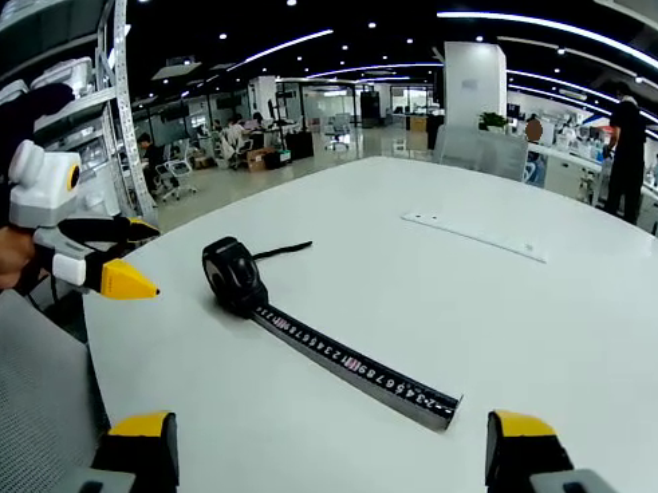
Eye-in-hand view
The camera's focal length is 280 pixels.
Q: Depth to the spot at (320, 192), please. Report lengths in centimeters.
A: 74.3 centimeters
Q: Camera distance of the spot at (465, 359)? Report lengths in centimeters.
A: 24.0 centimeters
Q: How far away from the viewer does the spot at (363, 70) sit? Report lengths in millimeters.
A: 5515 millimeters
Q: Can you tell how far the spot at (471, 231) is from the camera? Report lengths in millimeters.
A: 487 millimeters
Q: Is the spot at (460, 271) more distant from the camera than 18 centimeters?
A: yes
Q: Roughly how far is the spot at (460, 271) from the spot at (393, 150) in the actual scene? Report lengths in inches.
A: 190.8 inches
